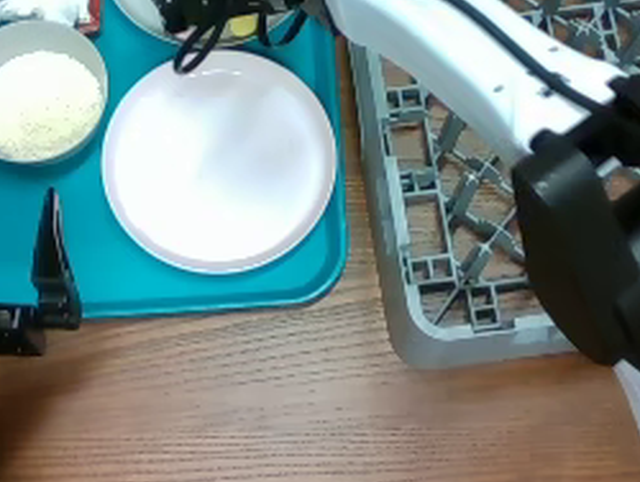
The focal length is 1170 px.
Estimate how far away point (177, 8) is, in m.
0.830
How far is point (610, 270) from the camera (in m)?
0.521
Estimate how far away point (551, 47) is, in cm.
56.0
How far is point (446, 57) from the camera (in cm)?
57.7
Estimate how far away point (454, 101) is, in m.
0.601
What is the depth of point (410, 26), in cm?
59.6
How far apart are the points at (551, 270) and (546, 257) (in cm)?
0.9
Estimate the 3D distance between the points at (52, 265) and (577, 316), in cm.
31.5
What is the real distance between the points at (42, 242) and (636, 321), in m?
0.359
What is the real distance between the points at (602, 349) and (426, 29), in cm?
17.6
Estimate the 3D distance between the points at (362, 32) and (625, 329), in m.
0.214
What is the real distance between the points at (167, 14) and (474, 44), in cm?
31.2
